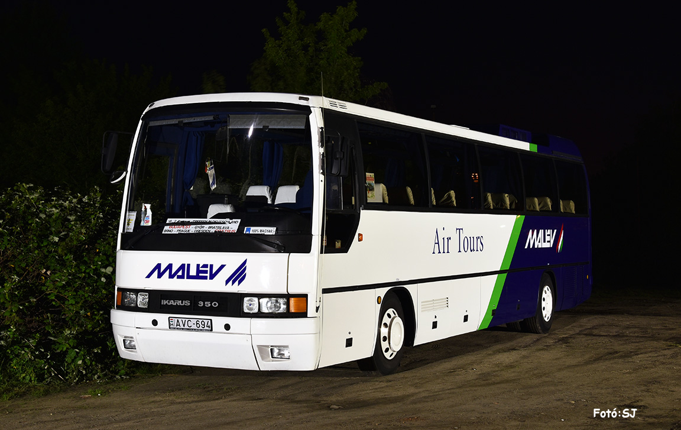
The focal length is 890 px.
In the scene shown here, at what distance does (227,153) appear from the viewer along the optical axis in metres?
9.30

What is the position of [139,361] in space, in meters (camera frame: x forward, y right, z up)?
(10.81, -2.45, -1.78)

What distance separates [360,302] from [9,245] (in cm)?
402

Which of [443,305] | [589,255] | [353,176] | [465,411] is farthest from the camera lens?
[589,255]

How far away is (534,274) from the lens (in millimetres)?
14898

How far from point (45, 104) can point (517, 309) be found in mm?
27776

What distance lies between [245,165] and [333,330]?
6.34ft

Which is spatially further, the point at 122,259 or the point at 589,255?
the point at 589,255

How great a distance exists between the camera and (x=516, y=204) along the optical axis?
14422mm

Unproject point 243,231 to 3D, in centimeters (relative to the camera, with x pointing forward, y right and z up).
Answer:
(887, -96, -17)

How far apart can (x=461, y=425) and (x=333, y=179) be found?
3005 mm

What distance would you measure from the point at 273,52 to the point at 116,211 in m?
10.6

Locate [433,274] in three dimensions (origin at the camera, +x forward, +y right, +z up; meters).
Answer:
(11.51, 1.20, -0.77)

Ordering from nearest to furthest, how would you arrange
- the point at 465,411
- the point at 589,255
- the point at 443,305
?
the point at 465,411 < the point at 443,305 < the point at 589,255

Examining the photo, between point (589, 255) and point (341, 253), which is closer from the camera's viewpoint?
point (341, 253)

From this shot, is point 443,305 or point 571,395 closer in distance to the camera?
point 571,395

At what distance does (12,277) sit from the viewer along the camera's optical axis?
9883 mm

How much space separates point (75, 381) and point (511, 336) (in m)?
7.49

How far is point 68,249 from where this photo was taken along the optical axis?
1038 cm

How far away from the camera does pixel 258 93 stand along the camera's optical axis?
30.7 feet

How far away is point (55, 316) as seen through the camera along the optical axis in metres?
10.5

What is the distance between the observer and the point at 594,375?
10.5m

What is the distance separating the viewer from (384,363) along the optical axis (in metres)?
10.5
